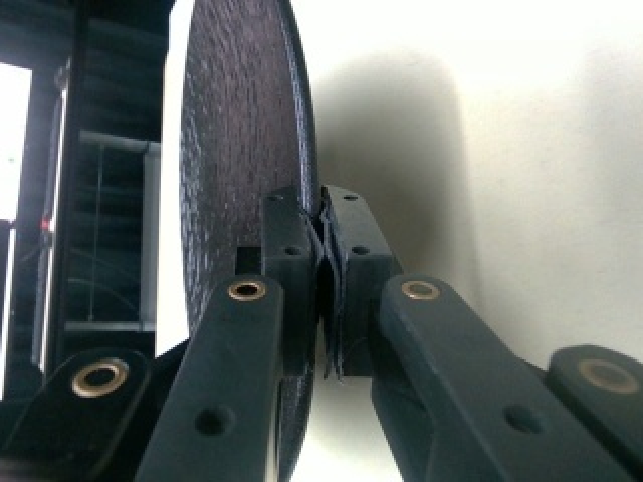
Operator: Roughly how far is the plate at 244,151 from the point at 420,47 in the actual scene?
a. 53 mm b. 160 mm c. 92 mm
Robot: c
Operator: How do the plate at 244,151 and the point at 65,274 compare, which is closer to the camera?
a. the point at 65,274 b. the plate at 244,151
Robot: b
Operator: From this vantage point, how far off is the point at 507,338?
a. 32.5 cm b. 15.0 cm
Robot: b
